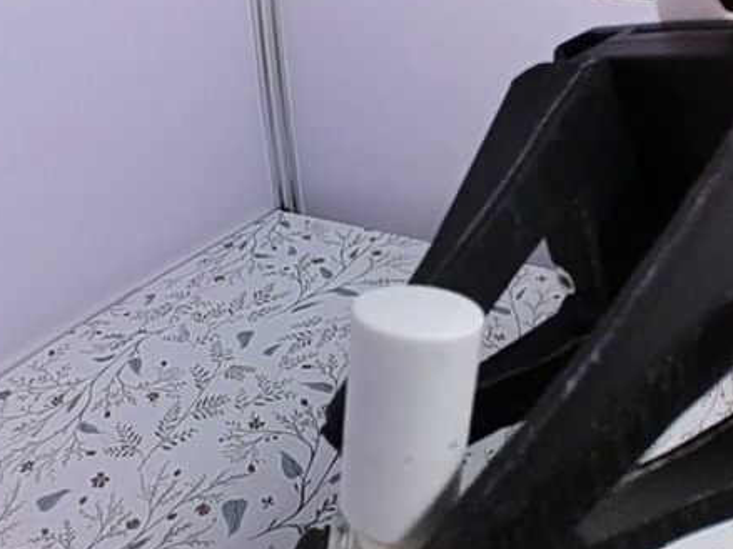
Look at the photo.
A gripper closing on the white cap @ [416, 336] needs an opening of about 1.5 cm.
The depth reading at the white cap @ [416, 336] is 5.9 cm.
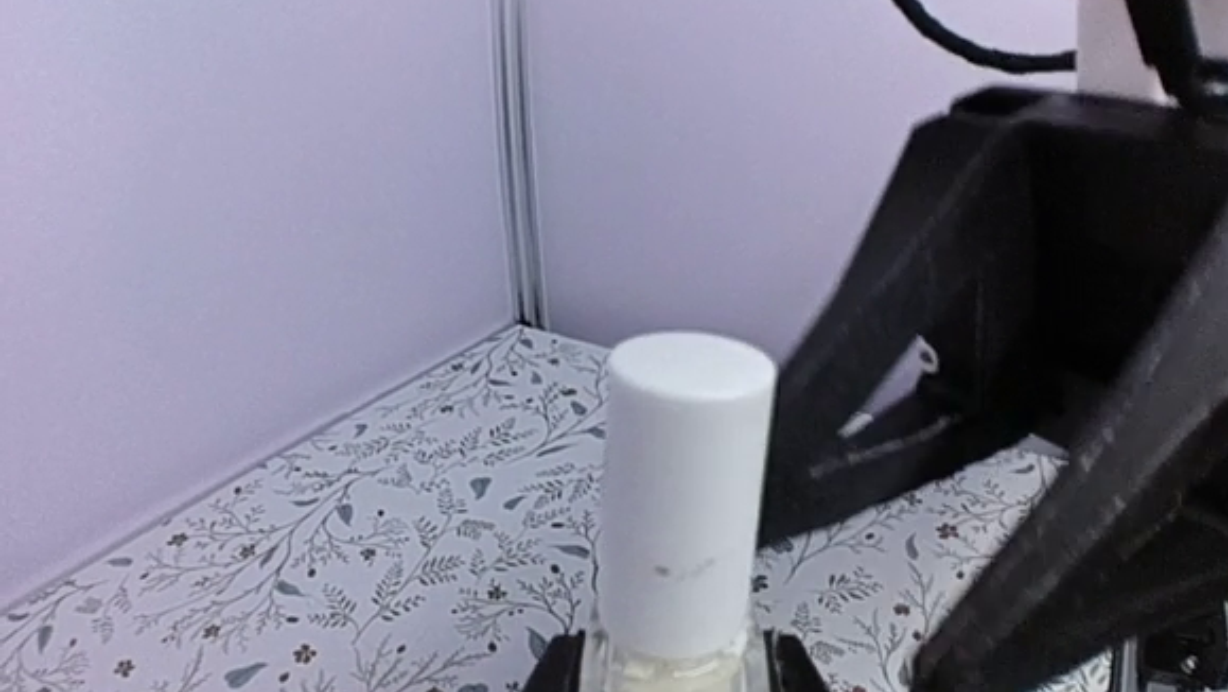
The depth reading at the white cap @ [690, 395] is 5.9 cm.
